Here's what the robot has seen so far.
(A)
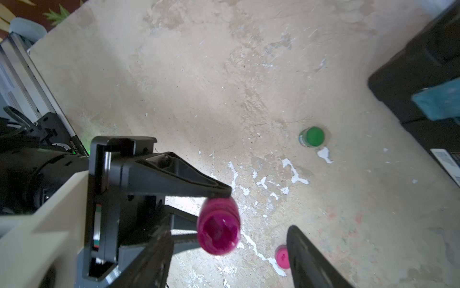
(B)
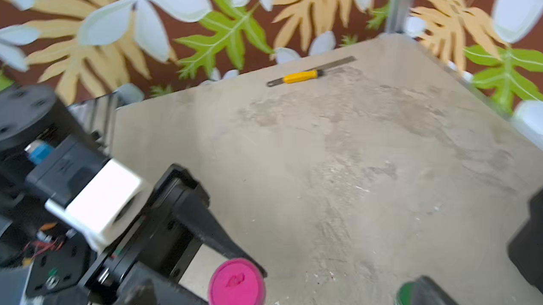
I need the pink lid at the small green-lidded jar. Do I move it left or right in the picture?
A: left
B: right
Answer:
B
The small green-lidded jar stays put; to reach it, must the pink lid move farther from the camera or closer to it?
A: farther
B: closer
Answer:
A
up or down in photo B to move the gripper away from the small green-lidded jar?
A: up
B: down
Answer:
A
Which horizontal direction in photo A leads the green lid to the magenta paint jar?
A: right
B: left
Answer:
B
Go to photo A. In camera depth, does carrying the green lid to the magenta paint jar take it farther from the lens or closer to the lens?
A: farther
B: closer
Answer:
B
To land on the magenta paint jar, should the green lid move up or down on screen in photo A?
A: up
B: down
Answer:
B
